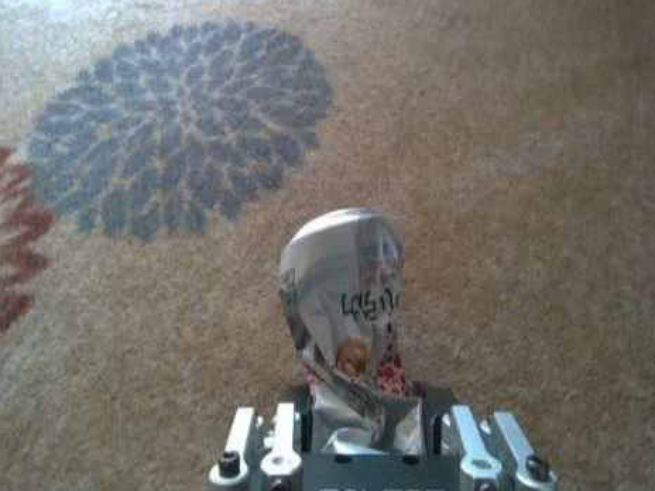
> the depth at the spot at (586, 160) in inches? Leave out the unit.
12.1
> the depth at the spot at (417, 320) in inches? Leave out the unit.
9.6
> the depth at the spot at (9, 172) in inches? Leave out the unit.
13.7
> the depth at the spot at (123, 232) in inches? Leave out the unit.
11.9
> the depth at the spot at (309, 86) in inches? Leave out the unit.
15.3
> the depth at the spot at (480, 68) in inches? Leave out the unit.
15.3
